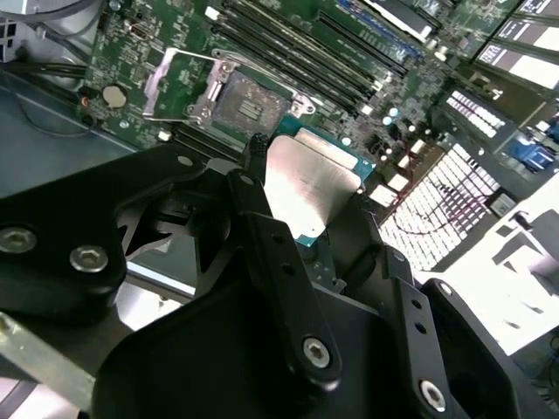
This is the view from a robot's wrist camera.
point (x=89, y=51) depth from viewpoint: 308 mm.
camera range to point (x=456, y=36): 281 mm.
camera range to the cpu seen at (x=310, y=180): 147 mm.
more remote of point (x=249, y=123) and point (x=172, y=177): Point (x=249, y=123).
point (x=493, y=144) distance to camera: 227 mm.
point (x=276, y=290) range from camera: 70 mm.
